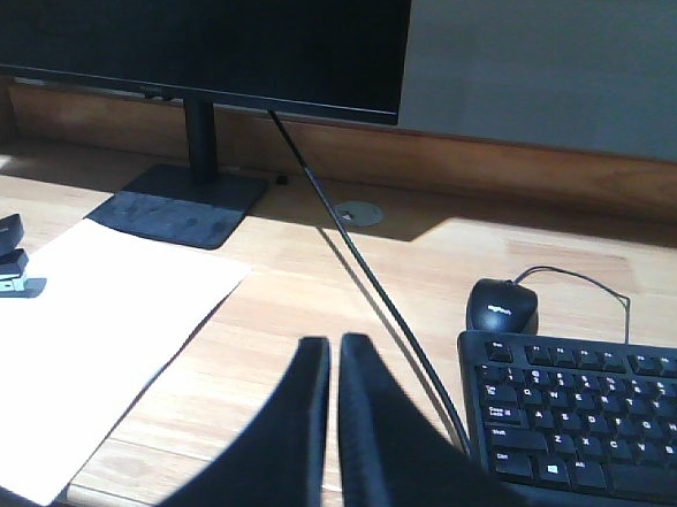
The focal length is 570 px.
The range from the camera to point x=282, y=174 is 81.3 centimetres.
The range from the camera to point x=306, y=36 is 54.4 centimetres.
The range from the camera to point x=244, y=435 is 8.1 centimetres.
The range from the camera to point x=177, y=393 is 46.0 centimetres.
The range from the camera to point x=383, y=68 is 53.9 centimetres.
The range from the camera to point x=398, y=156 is 76.9 centimetres.
